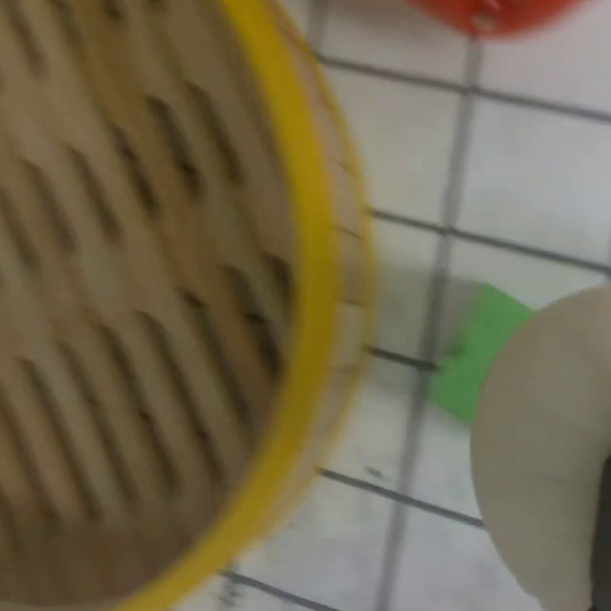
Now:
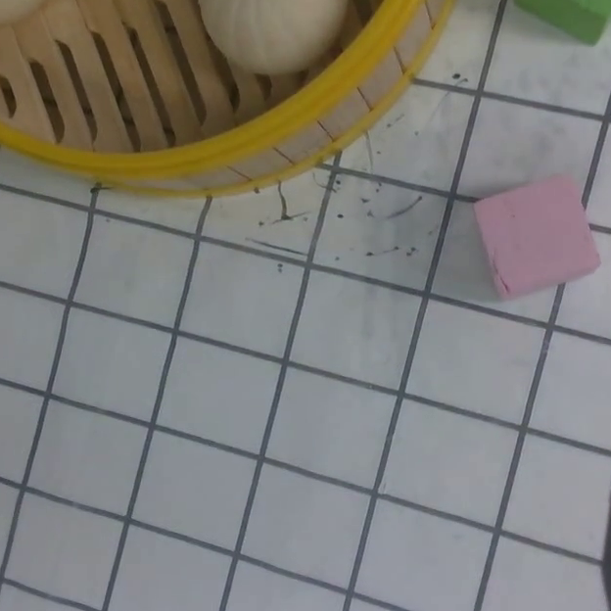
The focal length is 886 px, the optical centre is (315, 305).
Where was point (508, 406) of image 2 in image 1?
out of view
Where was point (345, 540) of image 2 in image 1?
out of view
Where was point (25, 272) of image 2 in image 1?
out of view
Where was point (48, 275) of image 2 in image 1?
out of view
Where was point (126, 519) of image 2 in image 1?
out of view
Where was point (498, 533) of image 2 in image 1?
out of view
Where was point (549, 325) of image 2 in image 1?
out of view
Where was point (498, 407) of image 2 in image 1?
out of view
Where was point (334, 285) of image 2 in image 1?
out of view
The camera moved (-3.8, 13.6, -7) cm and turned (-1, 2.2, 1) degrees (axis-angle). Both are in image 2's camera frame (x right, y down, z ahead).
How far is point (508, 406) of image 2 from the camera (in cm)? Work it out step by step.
In image 1: out of view, so can't triangulate
Depth by eye: about 33.9 cm
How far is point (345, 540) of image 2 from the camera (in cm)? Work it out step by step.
In image 1: out of view, so can't triangulate
Depth by eye: about 35.1 cm
